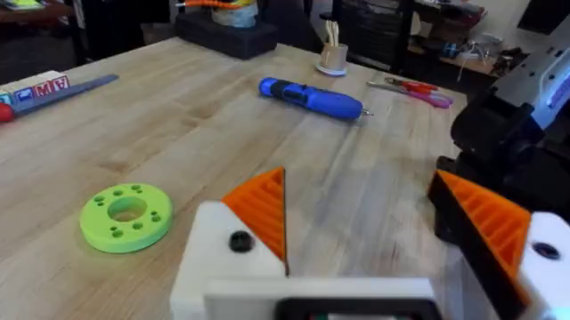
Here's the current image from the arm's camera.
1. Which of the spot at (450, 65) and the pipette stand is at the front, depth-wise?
The camera can't see the pipette stand from here.
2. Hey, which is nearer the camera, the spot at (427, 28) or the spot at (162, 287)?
The spot at (162, 287).
